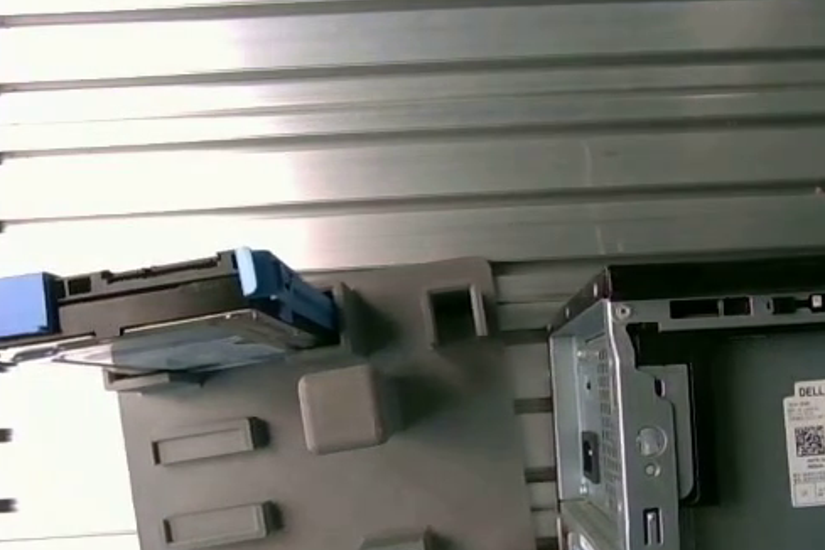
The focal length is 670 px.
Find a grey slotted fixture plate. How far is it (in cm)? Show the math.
Position in the image: (441, 488)
Endpoints: (133, 496), (518, 435)
Size in pixels = √((518 - 133)² + (496 - 435)²) = 390 px
Real size ≈ 21.6 cm
Distance = focal length × real size / size in pixels = 670 × 21.6 / 390 = 37.1 cm
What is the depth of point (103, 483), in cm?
37.5
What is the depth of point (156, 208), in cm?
38.1
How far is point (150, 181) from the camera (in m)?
0.381
